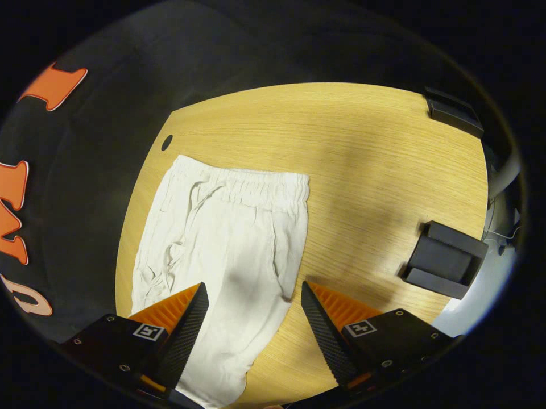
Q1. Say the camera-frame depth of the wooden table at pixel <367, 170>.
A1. 160 millimetres.

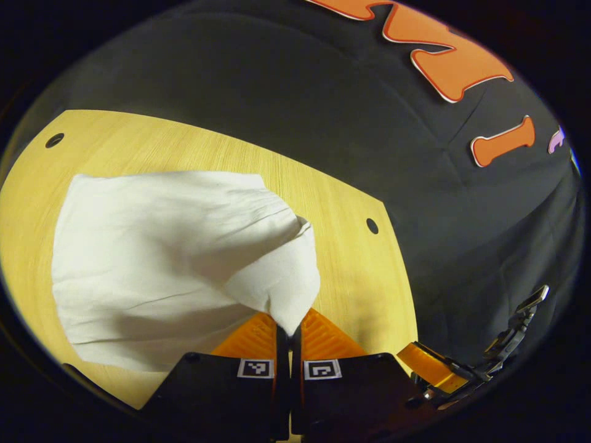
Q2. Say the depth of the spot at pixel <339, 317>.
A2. 236 millimetres.

